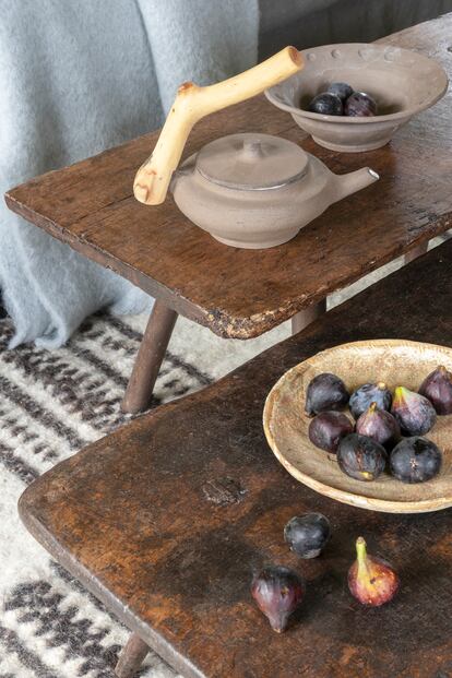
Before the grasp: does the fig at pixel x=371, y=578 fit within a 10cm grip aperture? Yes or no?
Yes.
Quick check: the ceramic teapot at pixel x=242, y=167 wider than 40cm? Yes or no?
No.
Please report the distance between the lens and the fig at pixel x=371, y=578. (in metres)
About 1.427m.
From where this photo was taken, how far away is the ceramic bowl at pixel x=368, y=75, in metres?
Its depth is about 2.093m.
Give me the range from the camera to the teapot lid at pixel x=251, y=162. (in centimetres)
Estimated at 180.8cm.
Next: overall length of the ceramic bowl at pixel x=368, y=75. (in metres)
It's about 0.232m long.
